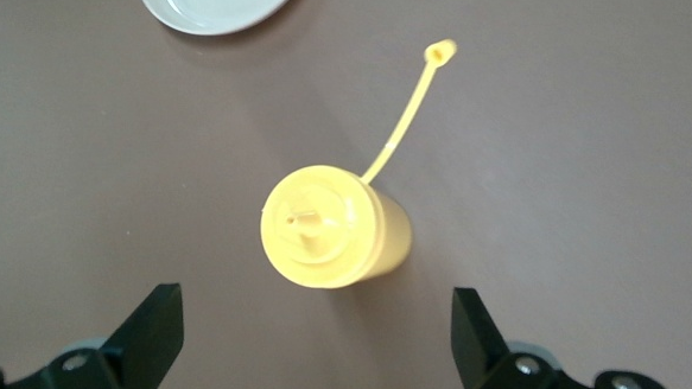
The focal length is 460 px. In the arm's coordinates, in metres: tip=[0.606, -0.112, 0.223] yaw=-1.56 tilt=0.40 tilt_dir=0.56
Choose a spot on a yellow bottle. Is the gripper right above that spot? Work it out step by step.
Yellow bottle: pixel (334, 233)
Going straight down, the gripper lands at: (358, 280)
Offset right in the picture: about -0.009 m
Offset up in the picture: about 0.023 m
Picture right, in the arm's axes = (cos(yaw), sin(yaw)) = (cos(-1.56), sin(-1.56)) = (0.011, -1.000)
Picture up, in the arm's axes = (-sin(yaw), cos(yaw)) = (1.000, 0.011)
Move = offset right * picture right + offset up * picture up = -0.009 * (0.011, -1.000) + 0.023 * (1.000, 0.011) = (0.023, 0.009) m
Target = tip + move = (0.606, -0.112) + (0.023, 0.009) = (0.629, -0.103) m
Length of the move = sqrt(0.023^2 + 0.009^2) = 0.025 m
Lined up (within 0.02 m)? 0.025 >= 0.02, so no
